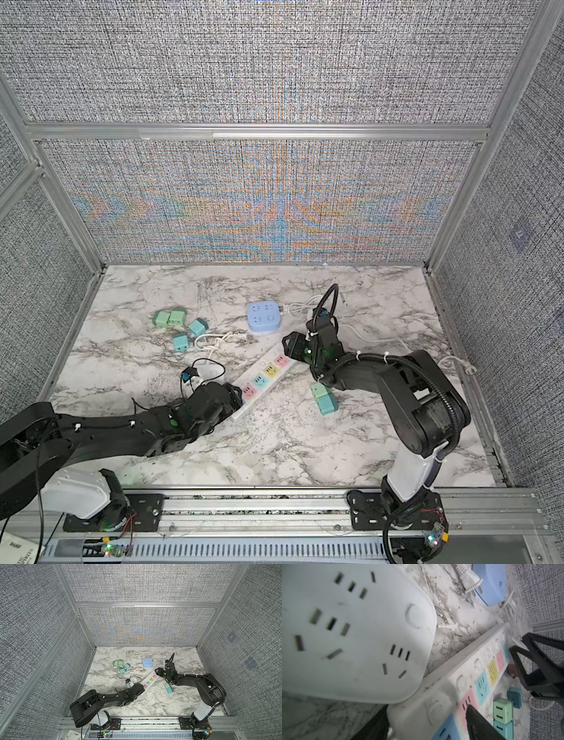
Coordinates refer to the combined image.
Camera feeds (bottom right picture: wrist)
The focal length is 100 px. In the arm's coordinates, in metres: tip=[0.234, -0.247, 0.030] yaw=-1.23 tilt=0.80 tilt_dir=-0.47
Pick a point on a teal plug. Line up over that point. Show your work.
Teal plug: pixel (502, 710)
Going straight down, the gripper lands at: (426, 709)
Error right in the picture ≈ 0.209 m
Error up in the picture ≈ -0.062 m
Picture right, in the arm's axes = (cos(yaw), sin(yaw)) = (cos(-1.23), sin(-1.23)) = (0.334, -0.942)
Picture up, in the arm's axes = (-sin(yaw), cos(yaw)) = (0.942, 0.334)
Move = error right * picture right + error up * picture up = 0.209 * (0.334, -0.942) + (-0.062) * (0.942, 0.334) = (0.011, -0.218) m
New position = tip + move = (0.234, -0.247) + (0.011, -0.218) = (0.245, -0.465) m
Distance to move = sqrt(0.011^2 + (-0.218)^2) = 0.218 m
Lined up to begin with (within 0.02 m)? 0.218 >= 0.02, so no
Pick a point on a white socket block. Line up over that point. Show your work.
White socket block: pixel (351, 632)
Going straight down, the gripper lands at: (426, 709)
Error right in the picture ≈ -0.059 m
Error up in the picture ≈ 0.060 m
Picture right, in the arm's axes = (cos(yaw), sin(yaw)) = (cos(-1.23), sin(-1.23)) = (0.334, -0.942)
Picture up, in the arm's axes = (-sin(yaw), cos(yaw)) = (0.942, 0.334)
Move = error right * picture right + error up * picture up = -0.059 * (0.334, -0.942) + 0.060 * (0.942, 0.334) = (0.037, 0.076) m
New position = tip + move = (0.234, -0.247) + (0.037, 0.076) = (0.271, -0.171) m
Distance to move = sqrt(0.037^2 + 0.076^2) = 0.085 m
Lined up to begin with (within 0.02 m)? 0.085 >= 0.02, so no
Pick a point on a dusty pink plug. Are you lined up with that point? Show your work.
Dusty pink plug: pixel (511, 671)
Going straight down, the gripper lands at: (426, 709)
Error right in the picture ≈ 0.314 m
Error up in the picture ≈ 0.012 m
Picture right, in the arm's axes = (cos(yaw), sin(yaw)) = (cos(-1.23), sin(-1.23)) = (0.334, -0.942)
Picture up, in the arm's axes = (-sin(yaw), cos(yaw)) = (0.942, 0.334)
Move = error right * picture right + error up * picture up = 0.314 * (0.334, -0.942) + 0.012 * (0.942, 0.334) = (0.116, -0.292) m
New position = tip + move = (0.234, -0.247) + (0.116, -0.292) = (0.350, -0.539) m
Distance to move = sqrt(0.116^2 + (-0.292)^2) = 0.314 m
Lined up (within 0.02 m)? 0.314 >= 0.02, so no
